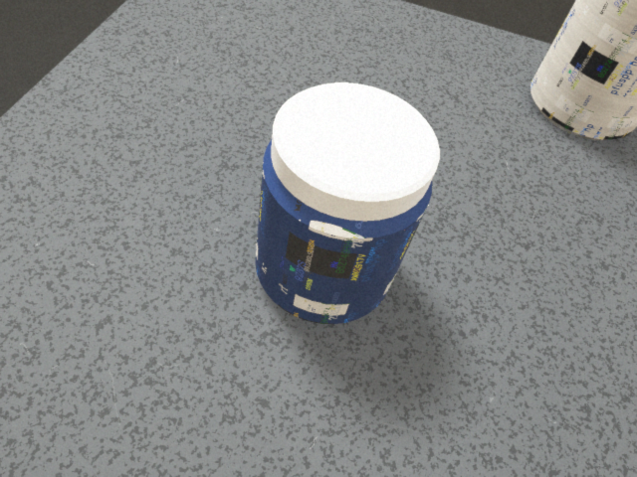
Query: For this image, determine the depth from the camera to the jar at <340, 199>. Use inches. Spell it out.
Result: seven inches
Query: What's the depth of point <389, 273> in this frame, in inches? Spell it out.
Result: nine inches
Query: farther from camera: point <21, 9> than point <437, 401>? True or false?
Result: true
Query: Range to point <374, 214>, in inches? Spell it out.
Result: eight inches
